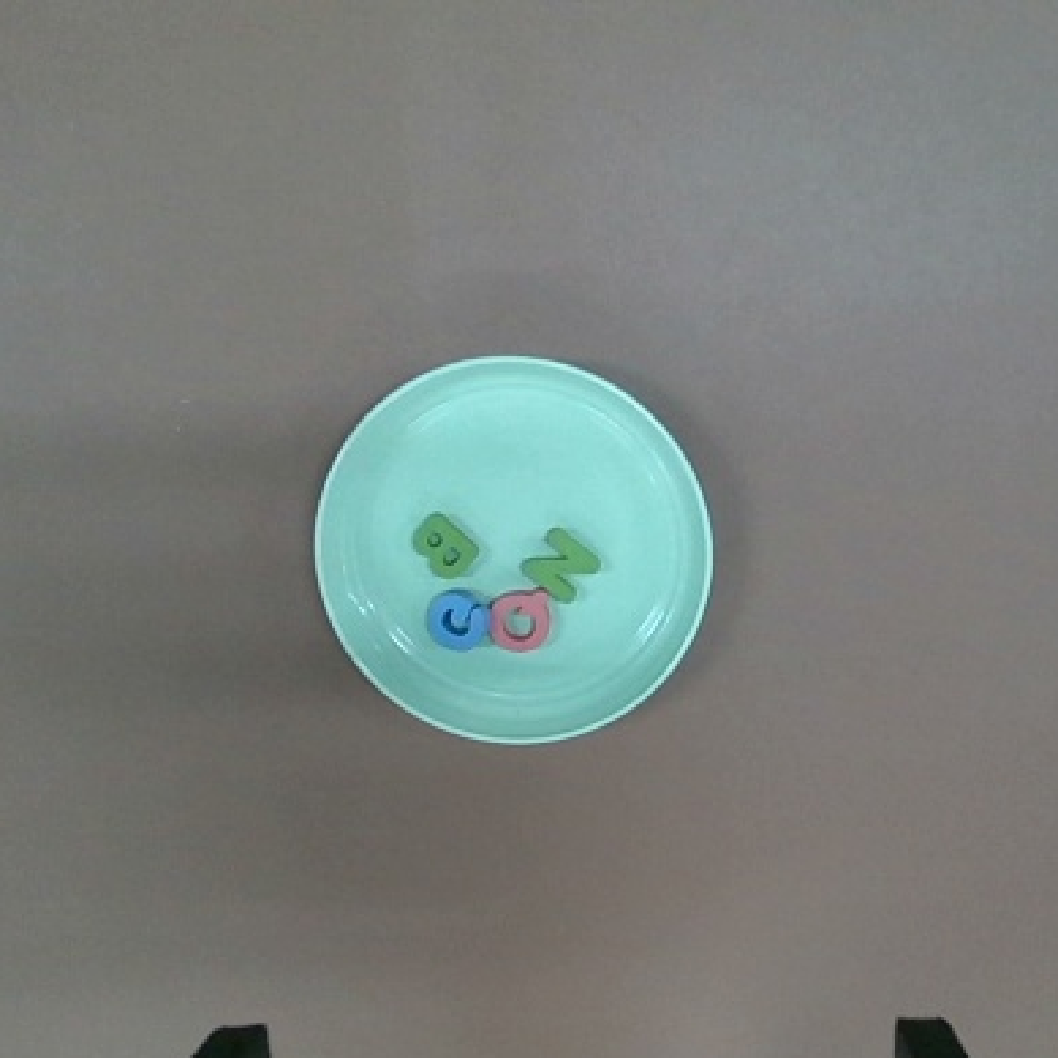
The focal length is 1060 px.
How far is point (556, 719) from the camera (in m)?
0.56
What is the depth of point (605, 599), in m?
0.55
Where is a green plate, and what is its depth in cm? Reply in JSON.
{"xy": [518, 482], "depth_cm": 53.4}
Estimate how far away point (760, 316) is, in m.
0.52
